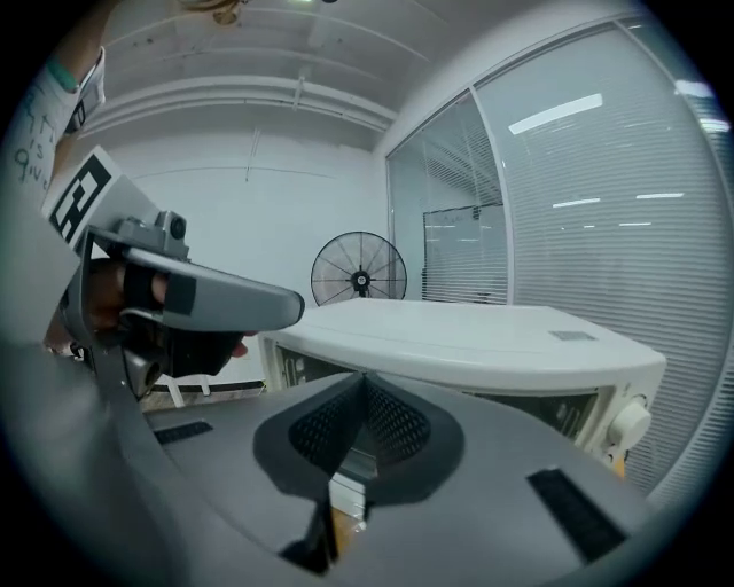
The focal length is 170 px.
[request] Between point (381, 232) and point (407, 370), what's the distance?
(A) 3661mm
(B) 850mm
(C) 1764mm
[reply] (C)
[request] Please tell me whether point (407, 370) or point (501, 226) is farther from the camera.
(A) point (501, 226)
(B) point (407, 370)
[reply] (A)
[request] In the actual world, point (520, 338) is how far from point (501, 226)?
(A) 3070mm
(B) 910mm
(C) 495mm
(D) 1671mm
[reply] (B)
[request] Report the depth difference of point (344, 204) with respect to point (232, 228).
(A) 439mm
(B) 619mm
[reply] (A)
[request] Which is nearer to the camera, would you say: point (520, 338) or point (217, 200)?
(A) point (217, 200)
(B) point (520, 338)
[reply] (B)
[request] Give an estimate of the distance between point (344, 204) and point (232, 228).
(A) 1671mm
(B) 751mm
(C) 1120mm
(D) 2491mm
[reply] (C)
